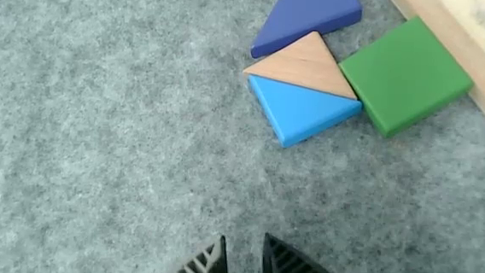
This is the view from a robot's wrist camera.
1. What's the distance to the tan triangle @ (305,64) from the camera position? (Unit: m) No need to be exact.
0.15
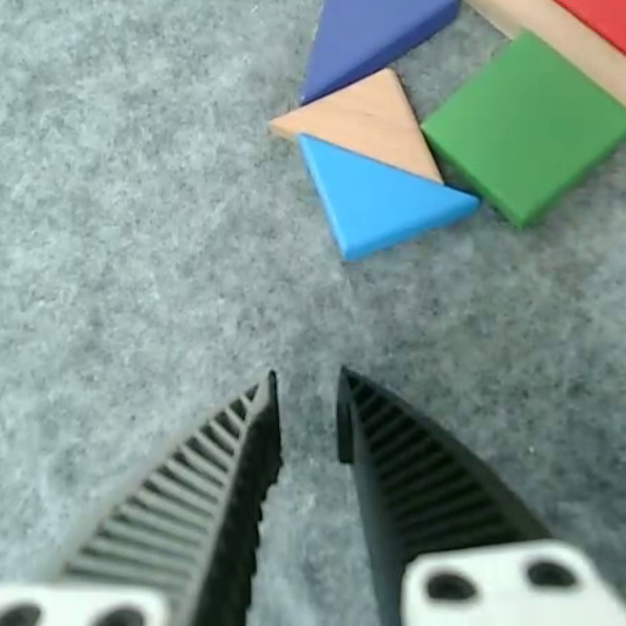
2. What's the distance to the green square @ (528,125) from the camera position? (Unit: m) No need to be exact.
0.14
